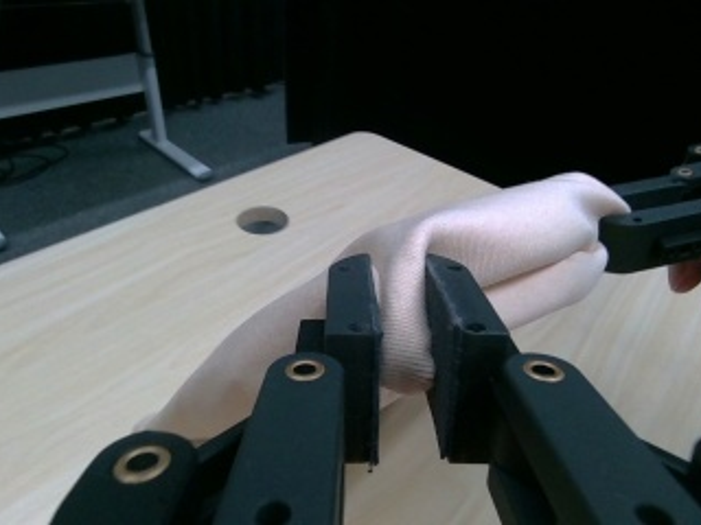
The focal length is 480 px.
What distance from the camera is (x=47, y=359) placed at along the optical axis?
12.39 inches

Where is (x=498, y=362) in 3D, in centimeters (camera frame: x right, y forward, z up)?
(2.4, 7.6, -1.6)

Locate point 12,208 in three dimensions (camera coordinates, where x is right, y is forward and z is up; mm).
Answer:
(-1169, 1636, 185)

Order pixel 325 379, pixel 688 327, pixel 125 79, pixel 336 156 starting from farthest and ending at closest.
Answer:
1. pixel 125 79
2. pixel 336 156
3. pixel 688 327
4. pixel 325 379

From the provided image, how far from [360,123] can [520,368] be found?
169.4 centimetres

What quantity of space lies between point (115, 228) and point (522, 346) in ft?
1.199

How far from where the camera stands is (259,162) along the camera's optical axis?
203.5 cm

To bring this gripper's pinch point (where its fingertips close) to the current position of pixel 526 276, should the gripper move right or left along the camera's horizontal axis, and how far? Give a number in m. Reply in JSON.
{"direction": "right", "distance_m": 0.044}

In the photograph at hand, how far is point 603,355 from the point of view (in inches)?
14.15

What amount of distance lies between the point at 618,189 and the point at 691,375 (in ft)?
0.798

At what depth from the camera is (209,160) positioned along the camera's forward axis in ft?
6.606

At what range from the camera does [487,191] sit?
0.547 metres

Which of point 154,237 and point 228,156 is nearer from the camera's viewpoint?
point 154,237

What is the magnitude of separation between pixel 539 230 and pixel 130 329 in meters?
0.299

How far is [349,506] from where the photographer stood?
0.256 metres

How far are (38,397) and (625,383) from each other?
1.289 feet

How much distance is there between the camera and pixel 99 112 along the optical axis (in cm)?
218.5

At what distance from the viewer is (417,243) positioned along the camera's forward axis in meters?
0.110

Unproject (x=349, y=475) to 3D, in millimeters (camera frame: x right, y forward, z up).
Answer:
(-1, 269, -121)

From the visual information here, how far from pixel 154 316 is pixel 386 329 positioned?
30.0 centimetres

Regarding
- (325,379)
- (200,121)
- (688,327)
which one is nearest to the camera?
(325,379)

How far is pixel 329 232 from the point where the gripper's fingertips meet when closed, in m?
0.344

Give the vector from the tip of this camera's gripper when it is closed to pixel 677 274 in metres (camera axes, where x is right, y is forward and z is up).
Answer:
(0.135, 0.095, 0.002)

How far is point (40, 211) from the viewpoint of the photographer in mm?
1642

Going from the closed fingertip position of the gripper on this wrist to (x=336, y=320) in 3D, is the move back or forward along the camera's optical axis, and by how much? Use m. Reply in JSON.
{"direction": "back", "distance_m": 0.032}

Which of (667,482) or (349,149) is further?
(349,149)

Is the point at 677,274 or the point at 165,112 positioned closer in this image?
the point at 677,274
